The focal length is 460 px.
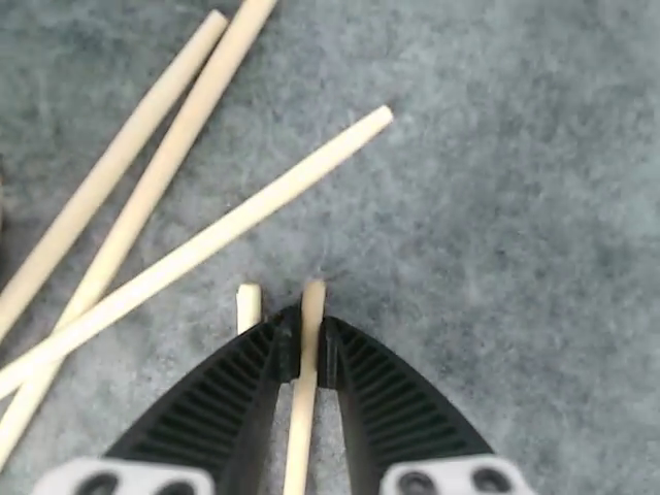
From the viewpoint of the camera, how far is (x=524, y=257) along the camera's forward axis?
0.388 ft

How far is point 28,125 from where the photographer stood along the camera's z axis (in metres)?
0.11

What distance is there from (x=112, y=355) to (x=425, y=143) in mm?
93

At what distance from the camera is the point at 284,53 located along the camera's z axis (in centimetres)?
10.9

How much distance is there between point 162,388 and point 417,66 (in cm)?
10.2

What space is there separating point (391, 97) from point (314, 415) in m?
0.08

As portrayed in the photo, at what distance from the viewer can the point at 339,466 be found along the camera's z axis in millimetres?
123

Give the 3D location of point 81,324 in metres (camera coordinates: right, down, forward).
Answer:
(-0.061, 0.018, 0.111)

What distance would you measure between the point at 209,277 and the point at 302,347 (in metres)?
0.03

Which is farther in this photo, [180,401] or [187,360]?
[187,360]

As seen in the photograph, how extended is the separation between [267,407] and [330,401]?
0.02 meters

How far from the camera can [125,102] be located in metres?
0.11

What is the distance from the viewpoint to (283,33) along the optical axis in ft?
0.36

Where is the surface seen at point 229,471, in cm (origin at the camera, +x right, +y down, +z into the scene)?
(-1.8, 3.7, 7.8)

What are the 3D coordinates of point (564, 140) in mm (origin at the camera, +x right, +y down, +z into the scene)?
(55, -26, 115)

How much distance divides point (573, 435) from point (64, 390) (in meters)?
0.13

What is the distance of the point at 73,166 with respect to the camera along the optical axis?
110 millimetres

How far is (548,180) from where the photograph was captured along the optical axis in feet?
0.38

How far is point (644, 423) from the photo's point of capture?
0.13m

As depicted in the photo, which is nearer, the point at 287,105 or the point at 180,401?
the point at 180,401
